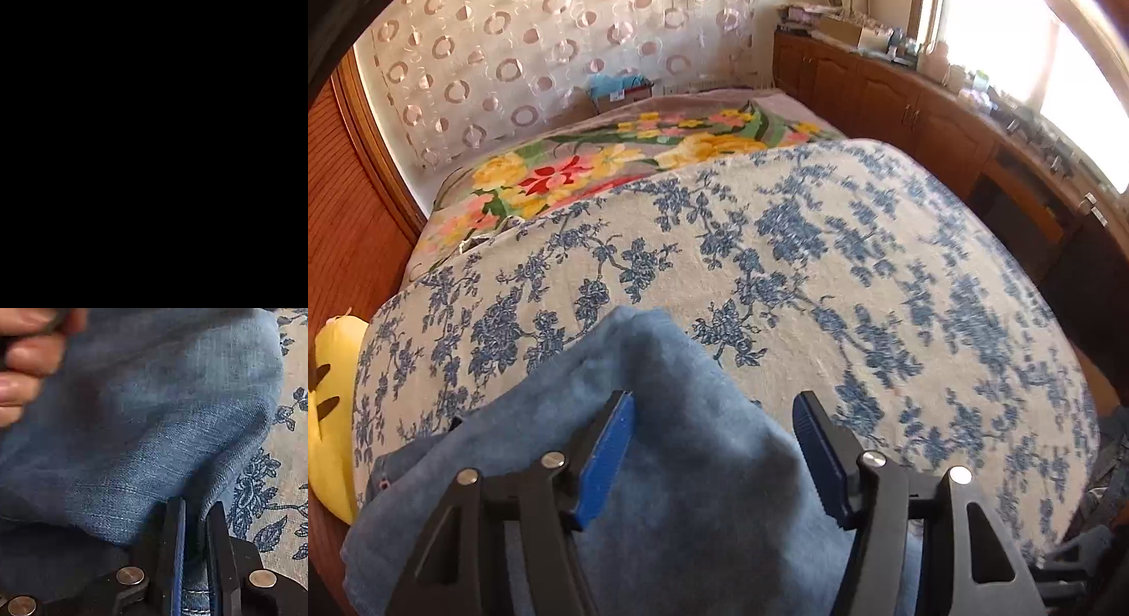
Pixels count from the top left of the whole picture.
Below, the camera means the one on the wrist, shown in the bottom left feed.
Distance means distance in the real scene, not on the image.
Operator: The point at 84,551 is how far from the point at 278,457?
Robot: About 4.0 in, straight-line.
Operator: The point at 6,569 from the point at 158,600, distance?
Robot: Estimated: 5.1 in.
Operator: When you look at this photo, can you tell me which of the two, the point at 158,600 or the point at 277,505, is positioned farther away from the camera that took it?
Robot: Probably the point at 277,505.
Operator: In this picture, how far from the camera is the point at 6,569?
Robot: Its depth is about 6.9 in.
Operator: Could you figure out which of the point at 187,372 and the point at 97,485 is farther away?
Robot: The point at 187,372 is deeper.
